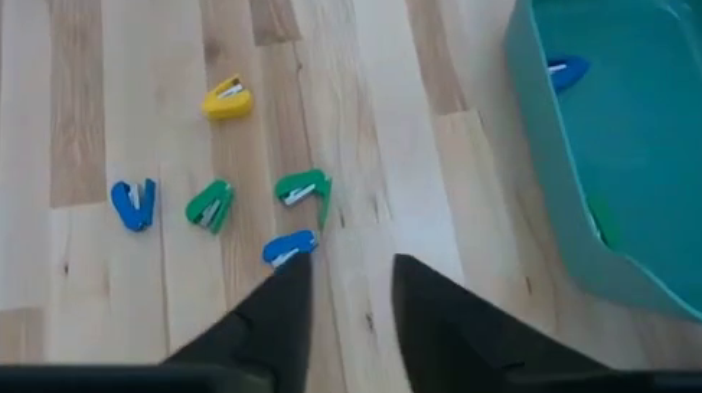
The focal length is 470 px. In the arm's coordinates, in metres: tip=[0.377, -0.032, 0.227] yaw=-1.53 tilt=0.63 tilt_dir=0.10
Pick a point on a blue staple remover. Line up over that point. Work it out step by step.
Blue staple remover: at (137, 213)
Where the gripper would land: (340, 305)
Gap right in the image ≈ -0.149 m
Gap up in the image ≈ 0.066 m
Image right, in the arm's axes = (cos(yaw), sin(yaw)) = (cos(-1.53), sin(-1.53)) = (0.041, -0.999)
Image up, in the arm's axes = (-sin(yaw), cos(yaw)) = (0.999, 0.041)
Move = gap right · image right + gap up · image up = -0.149 · (0.041, -0.999) + 0.066 · (0.999, 0.041) = (0.060, 0.152) m
Target = tip + move = (0.377, -0.032) + (0.060, 0.152) = (0.437, 0.120) m
Length of the move = √(0.060² + 0.152²) = 0.163 m
Lined up before the move (within 0.02 m)? 0.163 ≥ 0.02, so no
